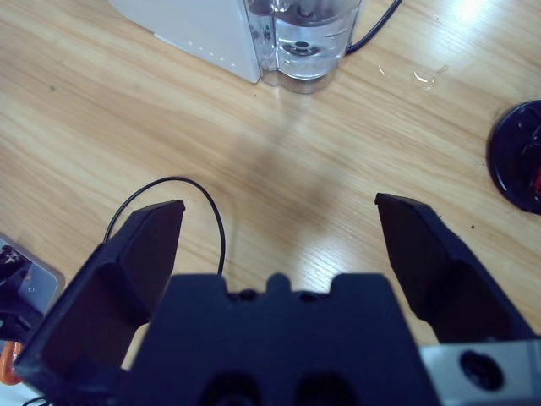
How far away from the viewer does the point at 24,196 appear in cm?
26.8

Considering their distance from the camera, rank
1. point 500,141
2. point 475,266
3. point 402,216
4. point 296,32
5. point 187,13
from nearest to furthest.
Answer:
point 475,266, point 402,216, point 296,32, point 187,13, point 500,141

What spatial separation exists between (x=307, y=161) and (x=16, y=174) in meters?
0.320

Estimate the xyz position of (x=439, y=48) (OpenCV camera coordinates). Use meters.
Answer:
(0.161, -0.165, 0.245)

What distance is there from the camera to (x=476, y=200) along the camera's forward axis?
0.779ft

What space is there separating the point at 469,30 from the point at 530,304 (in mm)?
275

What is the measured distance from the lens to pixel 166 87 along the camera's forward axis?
0.262 m

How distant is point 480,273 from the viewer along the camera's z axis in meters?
0.068

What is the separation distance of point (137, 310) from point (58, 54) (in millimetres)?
346

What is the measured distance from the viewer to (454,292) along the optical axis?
0.077 meters

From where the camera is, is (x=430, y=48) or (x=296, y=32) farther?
(x=430, y=48)

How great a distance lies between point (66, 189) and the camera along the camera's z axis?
0.264 meters

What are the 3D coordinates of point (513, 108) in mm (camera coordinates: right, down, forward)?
(225, -101, 232)

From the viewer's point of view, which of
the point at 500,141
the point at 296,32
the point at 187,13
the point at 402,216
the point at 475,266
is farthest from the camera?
the point at 500,141

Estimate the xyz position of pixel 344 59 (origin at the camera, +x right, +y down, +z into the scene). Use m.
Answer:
(0.067, -0.156, 0.251)

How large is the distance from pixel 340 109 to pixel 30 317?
1.224 feet

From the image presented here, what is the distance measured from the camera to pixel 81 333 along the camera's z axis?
0.063m

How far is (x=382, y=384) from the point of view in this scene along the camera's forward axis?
40mm

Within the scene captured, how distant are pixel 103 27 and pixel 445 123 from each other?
37.6cm

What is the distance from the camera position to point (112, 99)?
0.265 m

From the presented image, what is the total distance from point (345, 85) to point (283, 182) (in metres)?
0.115

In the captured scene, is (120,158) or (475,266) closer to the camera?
(475,266)

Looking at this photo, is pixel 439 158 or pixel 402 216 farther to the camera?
pixel 439 158
